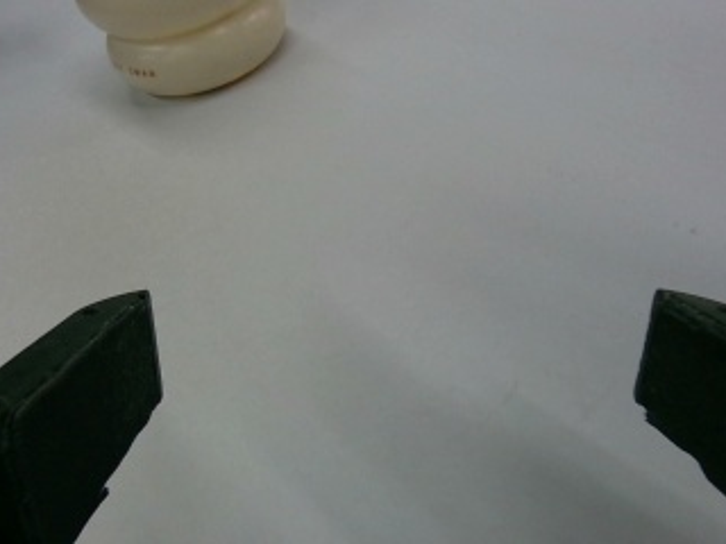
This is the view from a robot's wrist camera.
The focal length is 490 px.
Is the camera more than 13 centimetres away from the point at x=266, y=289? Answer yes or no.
yes
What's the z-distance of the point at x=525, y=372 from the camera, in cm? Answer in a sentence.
The point at x=525, y=372 has a depth from the camera of 13.9 centimetres.
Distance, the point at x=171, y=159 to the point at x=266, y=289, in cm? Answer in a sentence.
Taking depth into account, the point at x=171, y=159 and the point at x=266, y=289 are 10.3 centimetres apart.
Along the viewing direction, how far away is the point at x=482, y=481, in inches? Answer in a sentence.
Looking through the camera, the point at x=482, y=481 is about 4.8 inches away.
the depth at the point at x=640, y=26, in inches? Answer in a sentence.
In camera coordinates, the point at x=640, y=26 has a depth of 9.2 inches.
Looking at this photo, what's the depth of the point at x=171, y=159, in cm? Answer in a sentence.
Measured from the camera, the point at x=171, y=159 is 23.3 centimetres away.
